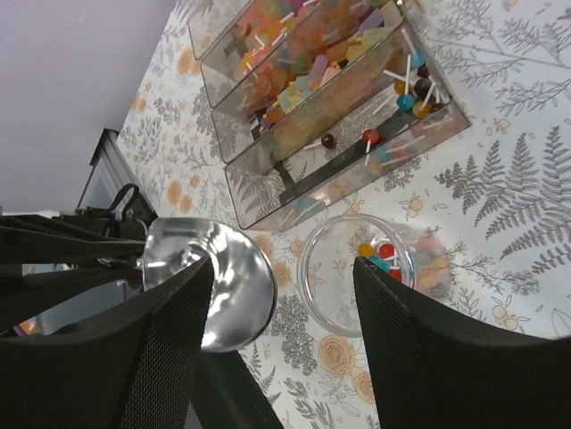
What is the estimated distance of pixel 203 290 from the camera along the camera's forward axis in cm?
12.9

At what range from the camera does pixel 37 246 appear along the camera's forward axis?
184 millimetres

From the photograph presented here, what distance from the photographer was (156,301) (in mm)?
94

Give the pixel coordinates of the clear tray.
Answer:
(357,183)

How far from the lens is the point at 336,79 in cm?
30.7

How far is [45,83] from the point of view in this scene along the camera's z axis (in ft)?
2.066

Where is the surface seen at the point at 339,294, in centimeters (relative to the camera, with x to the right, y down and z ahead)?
(5.3, 7.6, 34.9)

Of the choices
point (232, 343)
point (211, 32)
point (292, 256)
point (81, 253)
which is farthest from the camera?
point (211, 32)

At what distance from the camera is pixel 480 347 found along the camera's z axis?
51 mm

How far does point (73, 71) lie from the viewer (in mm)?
641

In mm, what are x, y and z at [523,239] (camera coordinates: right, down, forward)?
(175, 16, 255)

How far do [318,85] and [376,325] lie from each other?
0.320m

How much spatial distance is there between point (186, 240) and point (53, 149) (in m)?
0.687

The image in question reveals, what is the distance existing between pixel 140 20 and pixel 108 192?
1.112 ft

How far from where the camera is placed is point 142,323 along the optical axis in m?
0.079

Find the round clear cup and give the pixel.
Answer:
(311, 269)

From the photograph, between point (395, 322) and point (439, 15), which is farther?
point (439, 15)

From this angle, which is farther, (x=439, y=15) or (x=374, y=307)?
(x=439, y=15)

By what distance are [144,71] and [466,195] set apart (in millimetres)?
673
